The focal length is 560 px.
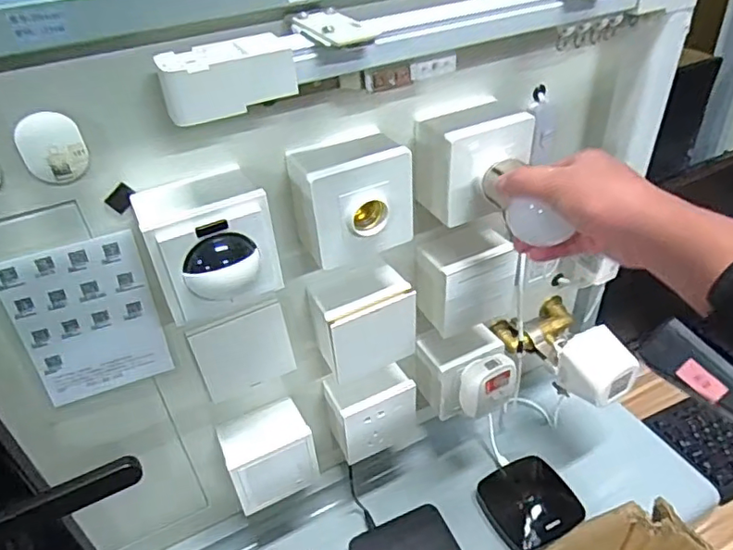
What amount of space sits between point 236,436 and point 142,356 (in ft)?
0.452

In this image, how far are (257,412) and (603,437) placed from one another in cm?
48.1

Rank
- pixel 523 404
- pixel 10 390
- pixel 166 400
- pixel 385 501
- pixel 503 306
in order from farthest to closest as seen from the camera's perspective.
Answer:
pixel 523 404 → pixel 385 501 → pixel 503 306 → pixel 166 400 → pixel 10 390

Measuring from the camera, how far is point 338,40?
333mm

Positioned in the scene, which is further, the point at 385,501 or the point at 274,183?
the point at 385,501

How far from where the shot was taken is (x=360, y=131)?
47.2 cm

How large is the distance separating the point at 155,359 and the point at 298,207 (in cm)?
18.4

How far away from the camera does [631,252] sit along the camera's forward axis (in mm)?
367

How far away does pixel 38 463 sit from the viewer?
0.499 metres

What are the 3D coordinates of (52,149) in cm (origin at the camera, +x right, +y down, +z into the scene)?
(-20.1, -8.0, 35.8)

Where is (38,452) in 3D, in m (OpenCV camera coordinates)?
(-0.291, 0.157, 0.495)

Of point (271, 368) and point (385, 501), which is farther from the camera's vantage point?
point (385, 501)

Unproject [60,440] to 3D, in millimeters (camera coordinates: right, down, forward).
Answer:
(-274, 148, 501)

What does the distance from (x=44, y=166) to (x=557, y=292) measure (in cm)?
60.9

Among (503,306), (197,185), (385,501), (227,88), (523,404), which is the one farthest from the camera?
(523,404)

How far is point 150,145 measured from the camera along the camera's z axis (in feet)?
1.307

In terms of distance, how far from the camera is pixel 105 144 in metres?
0.383

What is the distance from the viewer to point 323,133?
459 millimetres

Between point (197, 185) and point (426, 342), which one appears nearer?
point (197, 185)

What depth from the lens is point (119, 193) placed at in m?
0.408

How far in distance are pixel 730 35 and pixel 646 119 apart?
2.696ft

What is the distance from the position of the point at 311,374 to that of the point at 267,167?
254 millimetres

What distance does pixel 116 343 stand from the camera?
471 millimetres
